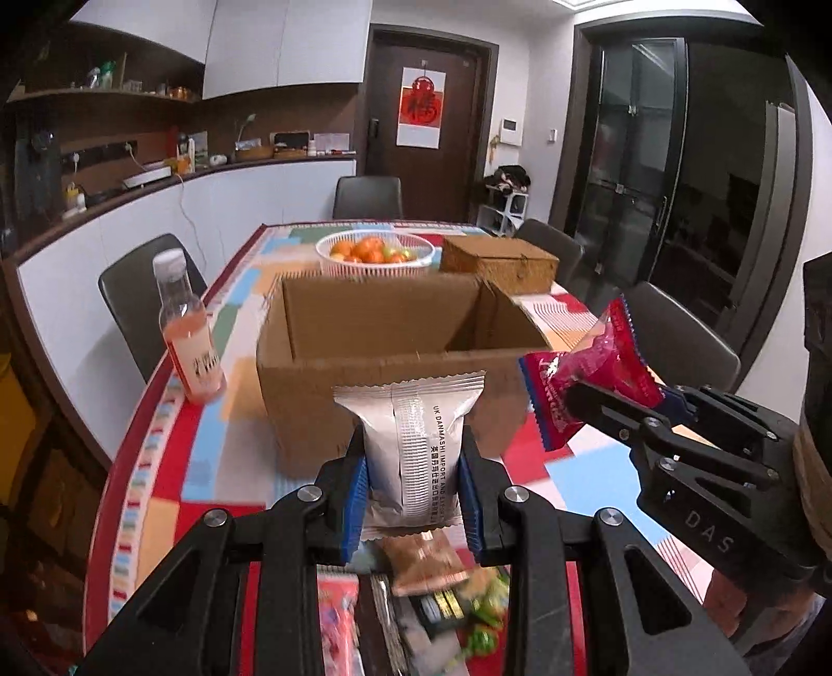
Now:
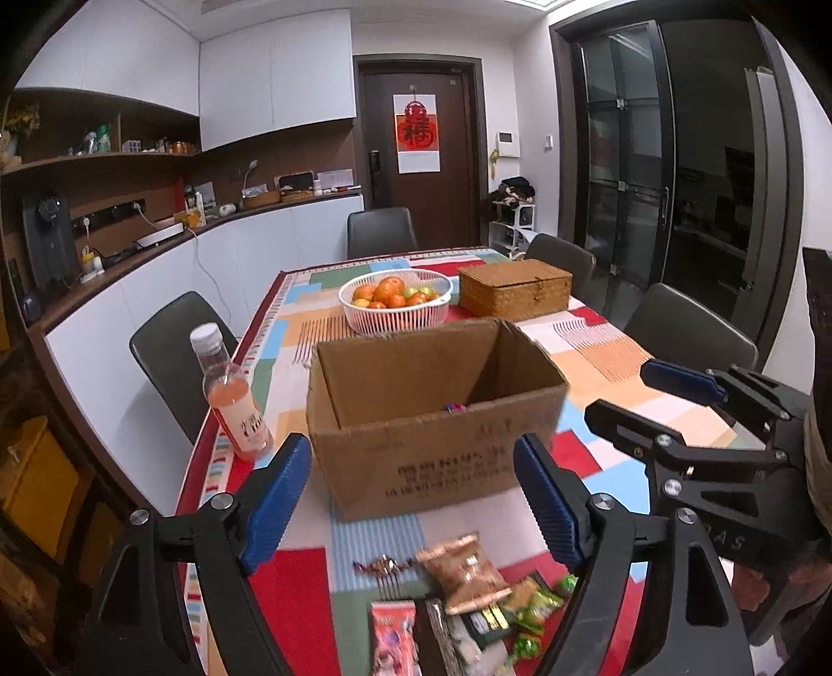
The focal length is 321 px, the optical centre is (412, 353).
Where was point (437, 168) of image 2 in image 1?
[435, 145]
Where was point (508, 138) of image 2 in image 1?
[512, 126]
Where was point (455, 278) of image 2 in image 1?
[438, 247]
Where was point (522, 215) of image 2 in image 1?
[514, 202]
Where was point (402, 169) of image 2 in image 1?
[399, 141]
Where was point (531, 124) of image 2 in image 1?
[538, 116]
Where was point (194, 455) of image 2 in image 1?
[144, 395]
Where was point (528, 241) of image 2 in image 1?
[516, 227]
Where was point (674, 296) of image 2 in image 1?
[660, 296]
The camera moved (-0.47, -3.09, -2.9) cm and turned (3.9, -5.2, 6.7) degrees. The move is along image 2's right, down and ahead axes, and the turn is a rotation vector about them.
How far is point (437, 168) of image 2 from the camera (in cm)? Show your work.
Same point in image 1: (435, 145)
Lens distortion: too large to triangulate
Estimated depth ≈ 222.9 cm
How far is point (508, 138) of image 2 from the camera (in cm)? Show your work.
Same point in image 1: (512, 126)
Lens distortion: too large to triangulate
Estimated depth ≈ 200.3 cm
